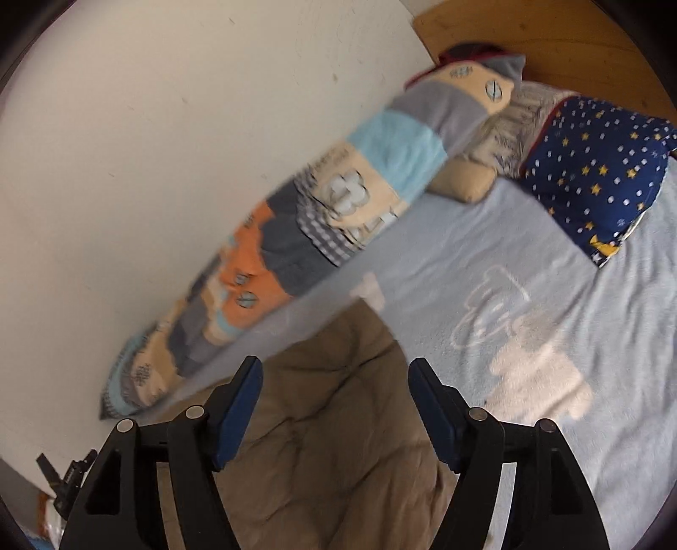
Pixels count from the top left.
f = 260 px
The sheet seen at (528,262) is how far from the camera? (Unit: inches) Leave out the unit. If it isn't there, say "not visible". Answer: 10.7
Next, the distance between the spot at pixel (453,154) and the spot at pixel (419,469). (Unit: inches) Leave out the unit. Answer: 20.2
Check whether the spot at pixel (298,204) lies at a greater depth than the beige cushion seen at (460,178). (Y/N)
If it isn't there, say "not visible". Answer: Y
